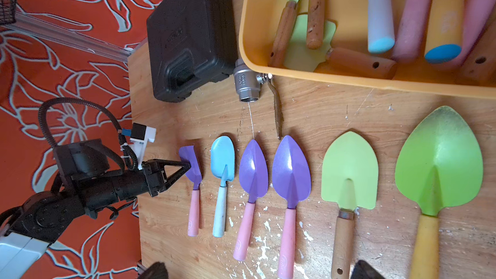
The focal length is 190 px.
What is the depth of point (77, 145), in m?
0.364
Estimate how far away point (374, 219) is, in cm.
25.9
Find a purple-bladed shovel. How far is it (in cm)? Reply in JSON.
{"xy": [187, 155], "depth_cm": 47.3}
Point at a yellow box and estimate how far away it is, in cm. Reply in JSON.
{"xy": [339, 5], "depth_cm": 26.4}
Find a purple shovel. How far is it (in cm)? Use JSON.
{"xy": [253, 168], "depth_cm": 36.9}
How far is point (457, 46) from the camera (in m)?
0.169
